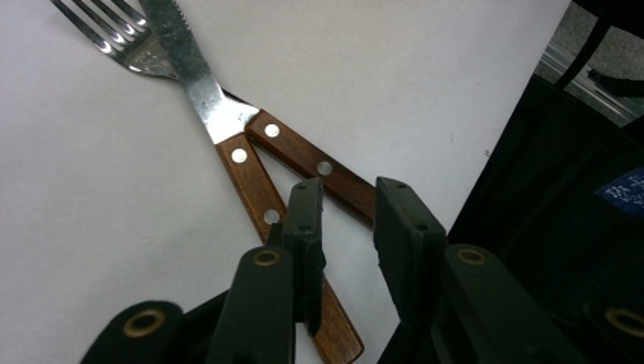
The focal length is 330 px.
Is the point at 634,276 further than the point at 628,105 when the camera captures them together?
No

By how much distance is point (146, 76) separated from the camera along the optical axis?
5.62 inches

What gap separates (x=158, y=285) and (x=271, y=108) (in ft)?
0.282

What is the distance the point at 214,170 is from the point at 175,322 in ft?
0.296

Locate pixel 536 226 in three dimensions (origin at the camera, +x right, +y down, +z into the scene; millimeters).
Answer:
(135, 28, 205)

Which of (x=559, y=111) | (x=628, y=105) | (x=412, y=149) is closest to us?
(x=412, y=149)

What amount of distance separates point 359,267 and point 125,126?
11.4 cm

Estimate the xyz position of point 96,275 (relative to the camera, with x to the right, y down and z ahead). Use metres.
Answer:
(-0.083, 0.034, 0.120)

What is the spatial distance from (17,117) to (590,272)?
0.283m

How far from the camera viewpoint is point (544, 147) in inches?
9.33

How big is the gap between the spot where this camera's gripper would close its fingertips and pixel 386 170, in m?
0.045

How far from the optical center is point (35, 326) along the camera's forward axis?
0.371ft

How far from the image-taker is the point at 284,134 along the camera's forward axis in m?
0.137

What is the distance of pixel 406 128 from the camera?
15.9 centimetres

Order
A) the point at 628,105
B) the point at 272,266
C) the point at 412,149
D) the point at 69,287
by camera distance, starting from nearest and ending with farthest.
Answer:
the point at 272,266 → the point at 69,287 → the point at 412,149 → the point at 628,105

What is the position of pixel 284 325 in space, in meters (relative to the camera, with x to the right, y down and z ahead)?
(-0.006, 0.022, 0.051)

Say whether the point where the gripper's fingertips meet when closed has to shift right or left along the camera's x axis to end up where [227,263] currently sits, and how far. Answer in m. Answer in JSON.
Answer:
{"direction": "left", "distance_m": 0.047}

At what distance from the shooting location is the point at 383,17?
0.174 meters

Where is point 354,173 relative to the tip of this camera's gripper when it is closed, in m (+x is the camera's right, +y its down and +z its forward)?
(0.004, -0.011, 0.024)

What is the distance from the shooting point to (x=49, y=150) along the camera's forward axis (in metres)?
0.128

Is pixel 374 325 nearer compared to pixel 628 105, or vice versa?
pixel 374 325

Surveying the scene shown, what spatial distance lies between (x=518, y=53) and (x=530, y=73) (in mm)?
13

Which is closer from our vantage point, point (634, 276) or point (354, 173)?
point (354, 173)

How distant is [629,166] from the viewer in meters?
0.216

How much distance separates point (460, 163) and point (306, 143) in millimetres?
77

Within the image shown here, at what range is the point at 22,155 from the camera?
0.126 metres

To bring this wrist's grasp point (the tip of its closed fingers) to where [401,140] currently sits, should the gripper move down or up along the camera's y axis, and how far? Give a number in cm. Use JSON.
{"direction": "up", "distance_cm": 2.7}
